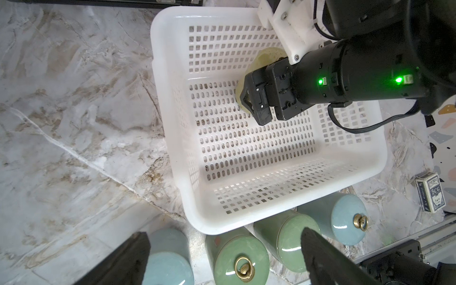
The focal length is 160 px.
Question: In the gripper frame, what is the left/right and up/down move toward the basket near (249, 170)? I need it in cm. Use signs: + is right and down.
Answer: (4.7, 9.1)

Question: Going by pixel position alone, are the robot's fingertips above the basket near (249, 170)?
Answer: no

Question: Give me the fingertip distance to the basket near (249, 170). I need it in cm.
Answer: 22.2

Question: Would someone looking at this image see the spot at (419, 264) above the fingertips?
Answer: no

